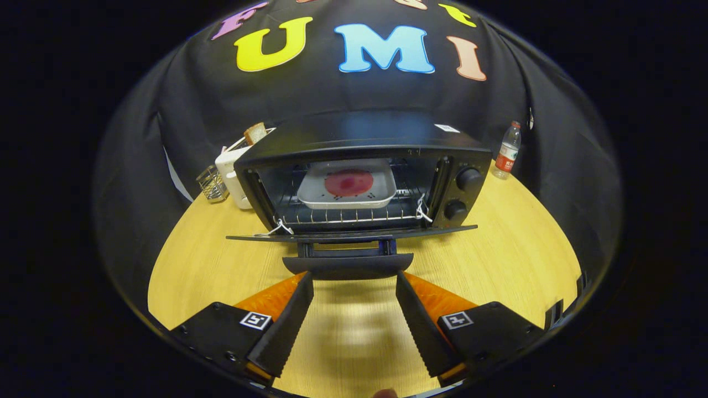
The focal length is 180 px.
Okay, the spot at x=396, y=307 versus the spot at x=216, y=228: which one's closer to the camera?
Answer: Pretty sure it's the spot at x=396, y=307.
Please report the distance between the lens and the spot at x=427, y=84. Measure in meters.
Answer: I'd estimate 0.496 meters.
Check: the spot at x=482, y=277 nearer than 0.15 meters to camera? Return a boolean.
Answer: False
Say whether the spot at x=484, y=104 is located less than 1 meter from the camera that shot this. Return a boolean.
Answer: True
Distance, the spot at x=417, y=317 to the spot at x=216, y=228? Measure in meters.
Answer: Roughly 0.436 meters.
